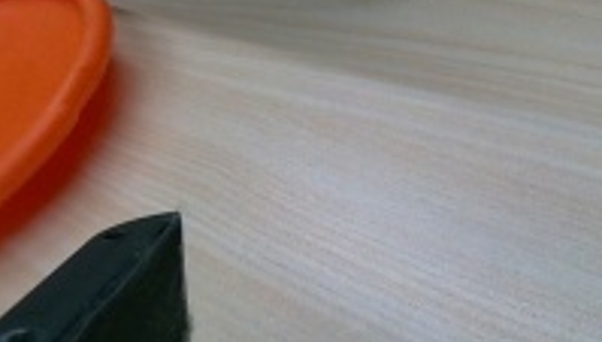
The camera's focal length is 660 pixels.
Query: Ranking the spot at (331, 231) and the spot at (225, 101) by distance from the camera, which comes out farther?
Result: the spot at (225, 101)
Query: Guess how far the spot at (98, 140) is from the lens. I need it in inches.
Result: 8.9 inches
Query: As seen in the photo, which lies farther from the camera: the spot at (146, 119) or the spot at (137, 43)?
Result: the spot at (137, 43)
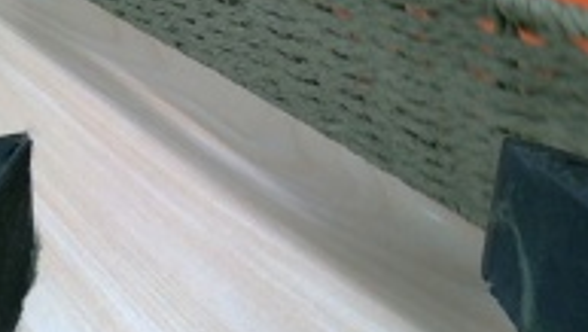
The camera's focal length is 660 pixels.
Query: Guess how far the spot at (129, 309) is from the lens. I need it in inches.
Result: 10.6 inches
